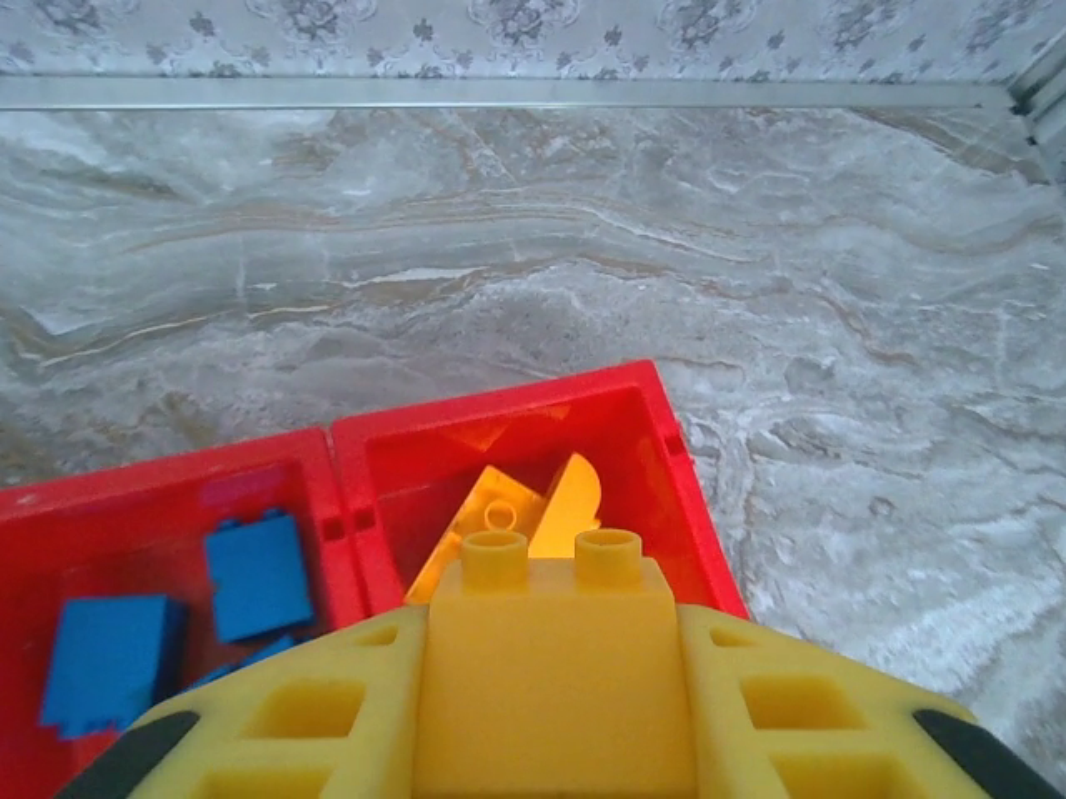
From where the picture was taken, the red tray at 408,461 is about 252 mm away.
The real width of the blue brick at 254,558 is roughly 30 mm.
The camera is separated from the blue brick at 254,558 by 236 mm.
